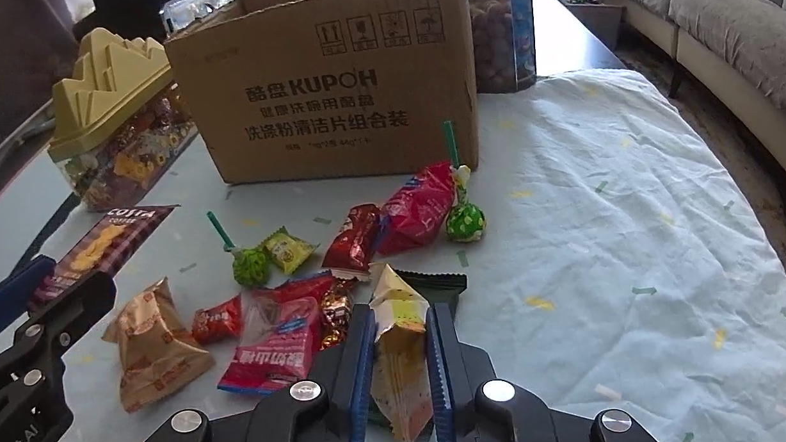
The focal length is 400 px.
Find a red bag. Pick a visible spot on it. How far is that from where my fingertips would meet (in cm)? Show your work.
Where the fingertips would meet: pixel (402, 317), depth ≈ 12.9 cm
Red bag: pixel (417, 211), depth ≈ 23.0 cm
Ahead = object depth - fingertip depth = 23.0 - 12.9 = 10.1 cm
Right of the fingertips ≈ 0.9 cm
Down from the fingertips ≈ -3.5 cm
Distance = √(ahead² + right² + down²) = √(10.1² + 0.9² + (-3.5)²) = 10.7 cm
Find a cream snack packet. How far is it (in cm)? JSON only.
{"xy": [402, 399], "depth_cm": 11.4}
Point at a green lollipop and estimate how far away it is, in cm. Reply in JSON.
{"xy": [249, 260], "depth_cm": 24.1}
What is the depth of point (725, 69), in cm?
70.9
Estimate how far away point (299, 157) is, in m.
0.312
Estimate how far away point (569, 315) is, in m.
0.191
